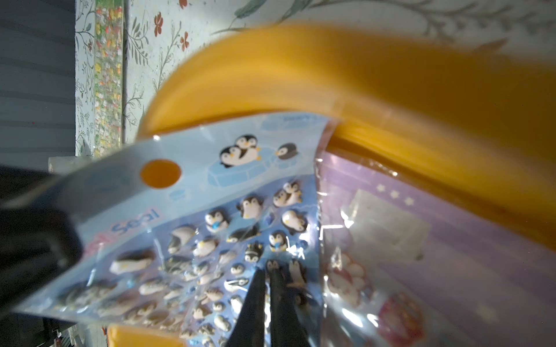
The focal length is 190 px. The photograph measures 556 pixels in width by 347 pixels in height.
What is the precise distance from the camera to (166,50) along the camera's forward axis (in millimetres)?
164

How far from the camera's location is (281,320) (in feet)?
0.217

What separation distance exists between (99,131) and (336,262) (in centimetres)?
37.1

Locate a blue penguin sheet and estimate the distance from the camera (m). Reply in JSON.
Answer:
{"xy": [241, 216], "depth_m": 0.088}

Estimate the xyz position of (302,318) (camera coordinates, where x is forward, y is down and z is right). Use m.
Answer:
(0.066, 0.047, 0.011)

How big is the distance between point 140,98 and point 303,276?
221 millimetres

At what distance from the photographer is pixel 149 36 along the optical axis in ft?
0.589

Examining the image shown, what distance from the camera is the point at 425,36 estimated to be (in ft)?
0.213

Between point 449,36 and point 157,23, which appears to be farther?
point 157,23

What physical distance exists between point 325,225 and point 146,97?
204 mm

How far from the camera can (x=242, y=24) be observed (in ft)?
0.366

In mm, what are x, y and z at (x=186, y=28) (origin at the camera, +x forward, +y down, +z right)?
(145, -99, -62)

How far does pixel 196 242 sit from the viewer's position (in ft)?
0.296

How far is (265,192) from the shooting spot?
0.083 metres

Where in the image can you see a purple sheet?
[466,246]

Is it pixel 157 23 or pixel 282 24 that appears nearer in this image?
pixel 282 24

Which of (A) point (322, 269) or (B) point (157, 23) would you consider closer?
(A) point (322, 269)

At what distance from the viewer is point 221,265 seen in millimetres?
97

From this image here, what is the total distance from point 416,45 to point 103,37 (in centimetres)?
34.0
